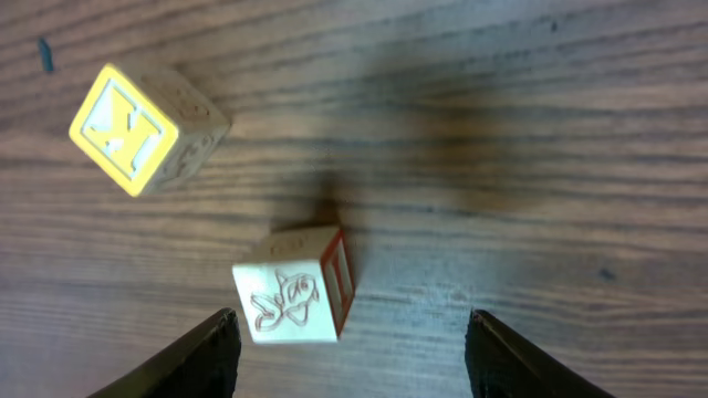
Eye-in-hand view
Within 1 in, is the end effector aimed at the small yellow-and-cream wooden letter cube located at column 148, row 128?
No.
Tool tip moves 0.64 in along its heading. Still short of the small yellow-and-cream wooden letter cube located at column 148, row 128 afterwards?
Yes.
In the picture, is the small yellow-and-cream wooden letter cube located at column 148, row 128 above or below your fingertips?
Above.
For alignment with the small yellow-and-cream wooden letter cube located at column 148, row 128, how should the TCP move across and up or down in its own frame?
Left by 2.4 in, up by 1.8 in.
